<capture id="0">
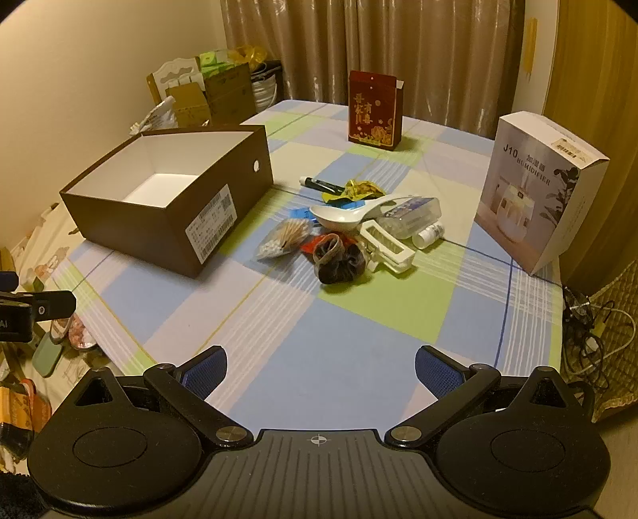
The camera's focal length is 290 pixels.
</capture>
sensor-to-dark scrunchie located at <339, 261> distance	340 mm
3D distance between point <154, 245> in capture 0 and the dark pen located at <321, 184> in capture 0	294 mm
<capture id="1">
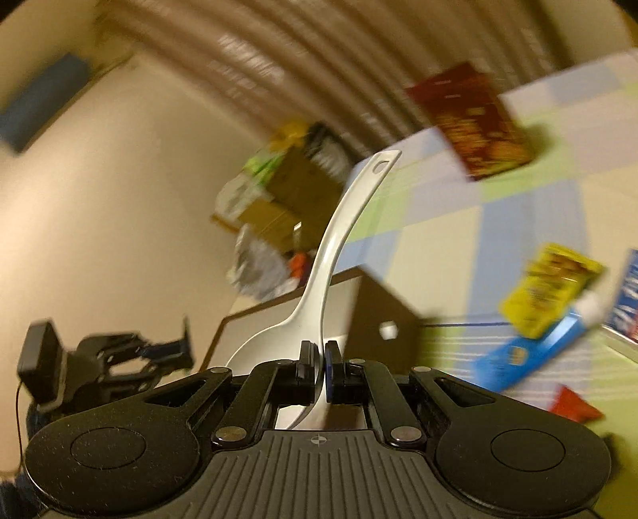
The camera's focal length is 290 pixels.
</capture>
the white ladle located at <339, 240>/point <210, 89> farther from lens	Point <210, 89>
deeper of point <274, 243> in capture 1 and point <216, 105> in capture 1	Point <216, 105> in capture 1
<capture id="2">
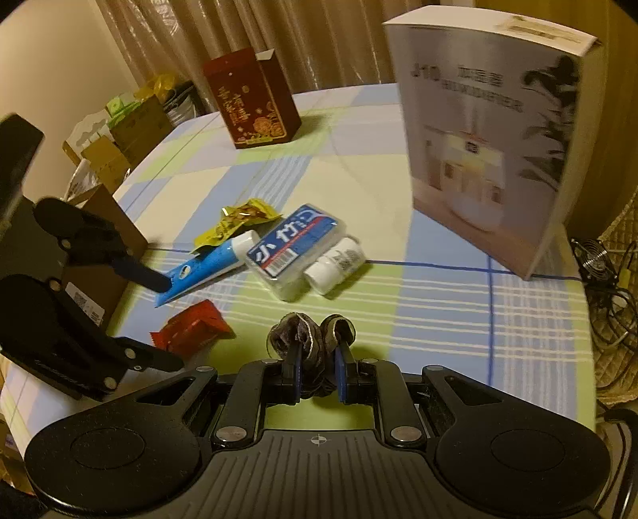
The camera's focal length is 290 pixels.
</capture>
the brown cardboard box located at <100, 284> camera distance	299 mm
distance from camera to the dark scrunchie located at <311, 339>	128 mm
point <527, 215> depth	164 mm
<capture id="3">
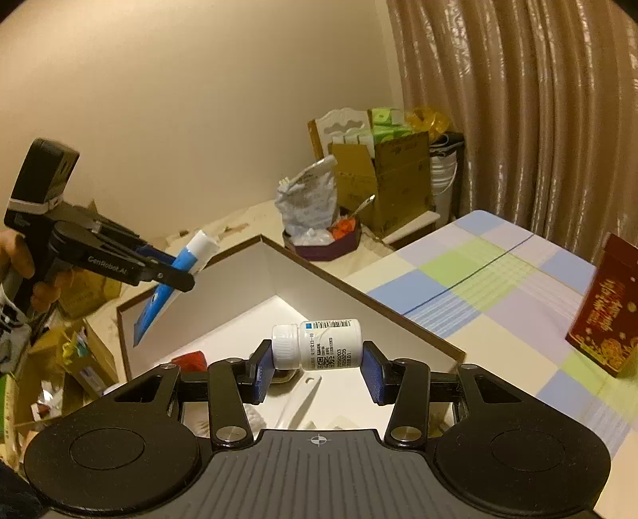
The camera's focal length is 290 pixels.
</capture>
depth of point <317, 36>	1346 mm
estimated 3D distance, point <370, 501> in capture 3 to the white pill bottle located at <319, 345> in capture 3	87 mm
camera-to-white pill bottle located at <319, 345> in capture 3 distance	124 mm
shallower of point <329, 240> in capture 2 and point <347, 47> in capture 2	Point <329, 240> in capture 2
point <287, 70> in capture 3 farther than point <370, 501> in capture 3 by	1347 mm
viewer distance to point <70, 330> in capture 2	124 mm
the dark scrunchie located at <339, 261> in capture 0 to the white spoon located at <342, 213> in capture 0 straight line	108 mm
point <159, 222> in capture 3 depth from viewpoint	1463 mm
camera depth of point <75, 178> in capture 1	1278 mm
